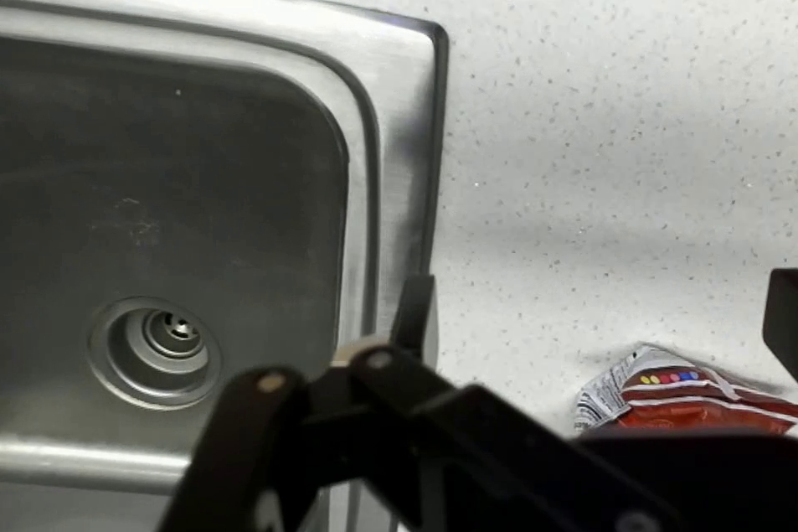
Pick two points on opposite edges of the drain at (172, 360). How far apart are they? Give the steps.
True span ~ 11.1 cm
Opposite edges: (93, 330), (216, 377)
Span in the image = sqrt((216 - 93)**2 + (377 - 330)**2) = 132 px
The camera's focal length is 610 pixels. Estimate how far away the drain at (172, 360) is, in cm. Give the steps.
Depth = focal length * true span / span in the image = 610 * 11.1 / 132 = 51.3 cm
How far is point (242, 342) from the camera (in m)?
0.533
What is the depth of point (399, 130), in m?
0.322
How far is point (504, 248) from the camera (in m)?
0.355
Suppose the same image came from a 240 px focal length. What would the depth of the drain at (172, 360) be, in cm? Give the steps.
Depth = focal length * true span / span in the image = 240 * 11.1 / 132 = 20.2 cm
